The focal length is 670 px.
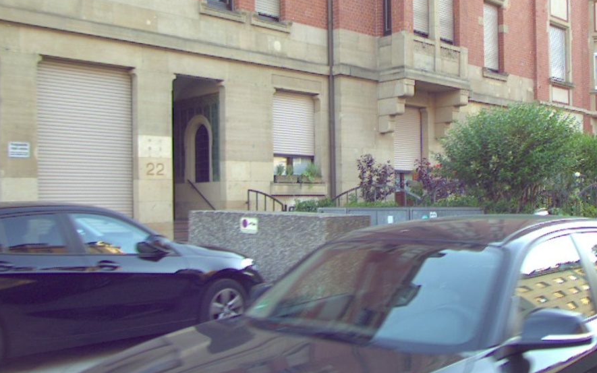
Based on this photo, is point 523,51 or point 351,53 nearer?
point 351,53

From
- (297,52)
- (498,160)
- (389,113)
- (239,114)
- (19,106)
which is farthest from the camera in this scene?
(389,113)

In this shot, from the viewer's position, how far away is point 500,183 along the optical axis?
31.8 feet

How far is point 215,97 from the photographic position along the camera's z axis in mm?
14205

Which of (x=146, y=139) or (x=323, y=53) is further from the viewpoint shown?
(x=323, y=53)

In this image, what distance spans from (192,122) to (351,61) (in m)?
4.08

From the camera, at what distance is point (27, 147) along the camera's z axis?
35.7 feet

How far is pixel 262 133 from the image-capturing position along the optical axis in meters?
14.4

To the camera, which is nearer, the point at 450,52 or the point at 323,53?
the point at 323,53

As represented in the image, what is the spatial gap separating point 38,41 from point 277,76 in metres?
5.41

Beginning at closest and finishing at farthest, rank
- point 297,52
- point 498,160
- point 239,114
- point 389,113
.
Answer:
1. point 498,160
2. point 239,114
3. point 297,52
4. point 389,113

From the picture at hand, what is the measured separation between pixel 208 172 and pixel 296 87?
2.73 meters

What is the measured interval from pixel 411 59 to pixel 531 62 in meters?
9.08

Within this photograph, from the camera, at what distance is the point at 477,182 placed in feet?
32.7

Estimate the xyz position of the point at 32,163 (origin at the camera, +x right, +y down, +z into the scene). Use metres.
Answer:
(-4.39, -0.37, 10.91)

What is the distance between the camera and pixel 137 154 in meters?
12.4

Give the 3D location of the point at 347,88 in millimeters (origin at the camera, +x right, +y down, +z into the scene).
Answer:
(1142, -2235, 15929)

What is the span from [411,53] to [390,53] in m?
0.52

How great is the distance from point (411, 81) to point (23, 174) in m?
9.26

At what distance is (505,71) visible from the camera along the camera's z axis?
71.0 ft

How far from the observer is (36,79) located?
1120cm

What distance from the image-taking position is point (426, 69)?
16.7 metres

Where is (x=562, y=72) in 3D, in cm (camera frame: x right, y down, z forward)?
(950, -394, 2447)
